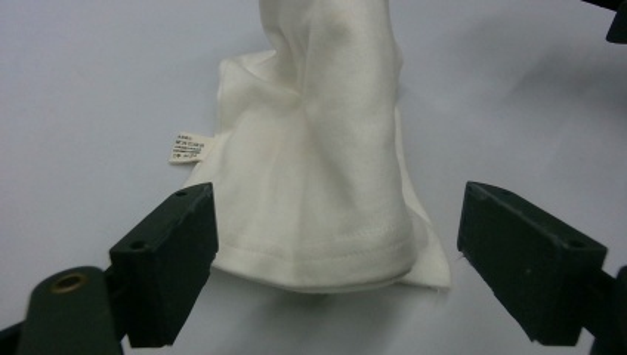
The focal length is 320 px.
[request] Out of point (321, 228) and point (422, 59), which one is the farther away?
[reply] point (422, 59)
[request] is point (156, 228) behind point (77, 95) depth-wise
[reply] no
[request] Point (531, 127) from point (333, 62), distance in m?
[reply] 0.173 meters
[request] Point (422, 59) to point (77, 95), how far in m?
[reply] 0.255 meters
